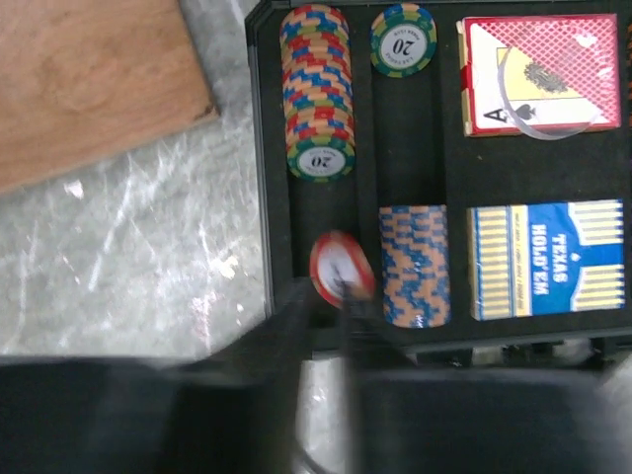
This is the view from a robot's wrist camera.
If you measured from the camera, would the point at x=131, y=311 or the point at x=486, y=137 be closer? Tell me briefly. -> That would be the point at x=486, y=137.
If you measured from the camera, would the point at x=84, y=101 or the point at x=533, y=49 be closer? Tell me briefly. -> That would be the point at x=533, y=49.
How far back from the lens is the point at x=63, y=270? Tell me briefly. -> Roughly 29.9 cm from the viewpoint.
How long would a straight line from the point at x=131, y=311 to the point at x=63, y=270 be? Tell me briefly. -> Estimated: 5.3 cm.
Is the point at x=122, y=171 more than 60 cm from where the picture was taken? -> No
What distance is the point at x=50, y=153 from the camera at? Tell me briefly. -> Roughly 28.3 cm from the viewpoint.
